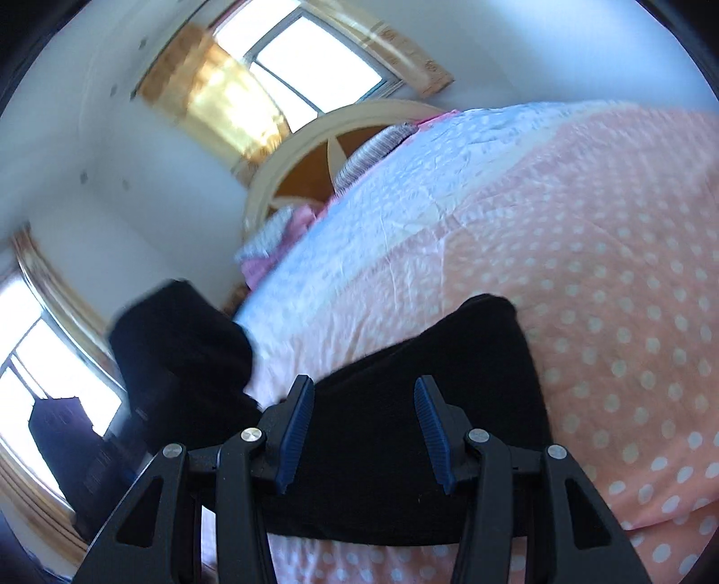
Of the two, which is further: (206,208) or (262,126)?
(206,208)

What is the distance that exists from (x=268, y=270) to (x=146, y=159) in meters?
1.64

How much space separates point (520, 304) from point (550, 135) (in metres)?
0.31

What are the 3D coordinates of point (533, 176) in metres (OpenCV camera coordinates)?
(0.193, -0.151, 0.243)

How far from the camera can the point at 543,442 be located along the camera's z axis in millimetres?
93

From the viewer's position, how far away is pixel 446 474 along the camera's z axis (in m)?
0.07

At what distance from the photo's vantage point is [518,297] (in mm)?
165

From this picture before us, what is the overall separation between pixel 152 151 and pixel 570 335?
8.731 ft

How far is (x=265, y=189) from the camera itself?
176.5 cm

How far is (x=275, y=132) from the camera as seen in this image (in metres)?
1.57

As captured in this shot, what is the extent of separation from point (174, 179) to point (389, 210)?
2.11 m

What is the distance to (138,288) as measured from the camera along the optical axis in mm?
1683

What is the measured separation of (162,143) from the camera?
1.47 m

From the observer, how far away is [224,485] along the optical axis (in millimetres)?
51

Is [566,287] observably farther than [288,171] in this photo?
No

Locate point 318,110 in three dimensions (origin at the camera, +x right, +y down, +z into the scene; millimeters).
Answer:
(-314, -1404, 1565)

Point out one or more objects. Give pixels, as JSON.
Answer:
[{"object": "black pants", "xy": [449, 395]}, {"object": "pink dotted bedspread", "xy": [606, 269]}]

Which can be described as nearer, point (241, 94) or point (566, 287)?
point (566, 287)
